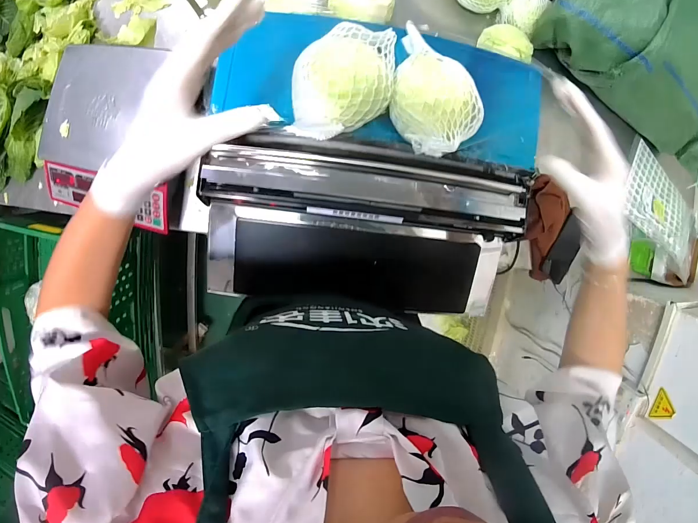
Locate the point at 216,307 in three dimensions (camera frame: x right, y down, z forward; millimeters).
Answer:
(-536, 193, 1376)

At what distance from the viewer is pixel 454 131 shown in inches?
14.70

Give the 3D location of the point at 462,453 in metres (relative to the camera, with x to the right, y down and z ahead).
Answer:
(0.077, 0.131, 0.208)

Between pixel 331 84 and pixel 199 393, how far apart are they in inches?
12.10

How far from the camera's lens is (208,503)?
15.9 cm

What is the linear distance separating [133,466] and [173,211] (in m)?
0.520

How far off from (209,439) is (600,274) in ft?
1.230

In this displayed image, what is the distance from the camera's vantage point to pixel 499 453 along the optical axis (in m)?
0.215

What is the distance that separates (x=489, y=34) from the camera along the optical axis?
51.9 cm

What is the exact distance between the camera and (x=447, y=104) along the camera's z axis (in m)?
0.350

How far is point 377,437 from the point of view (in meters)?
0.209

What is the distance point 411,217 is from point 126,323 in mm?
678

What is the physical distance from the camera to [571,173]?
9.93 inches

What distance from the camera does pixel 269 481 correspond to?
0.173m

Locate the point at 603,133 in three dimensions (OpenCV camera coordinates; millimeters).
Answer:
(224, -106, 238)

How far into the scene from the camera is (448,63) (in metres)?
0.352
